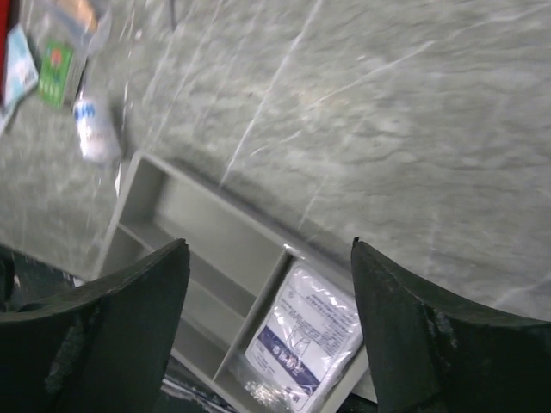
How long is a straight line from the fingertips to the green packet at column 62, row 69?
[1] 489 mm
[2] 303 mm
[2]
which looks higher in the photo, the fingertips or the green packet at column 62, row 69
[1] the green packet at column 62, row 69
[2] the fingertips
[1]
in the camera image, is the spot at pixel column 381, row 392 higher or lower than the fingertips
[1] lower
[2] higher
[1]
